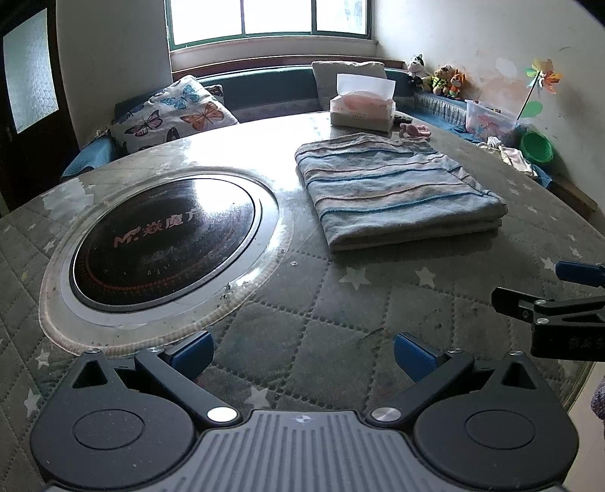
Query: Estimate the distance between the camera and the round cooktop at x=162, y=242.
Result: 0.266 m.
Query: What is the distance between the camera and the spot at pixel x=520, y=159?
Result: 1.148 m.
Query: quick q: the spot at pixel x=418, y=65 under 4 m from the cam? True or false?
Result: True.
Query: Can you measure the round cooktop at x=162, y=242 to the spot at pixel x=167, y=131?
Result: That's roughly 1.313 m.
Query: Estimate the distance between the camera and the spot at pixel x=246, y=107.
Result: 1.643 m.
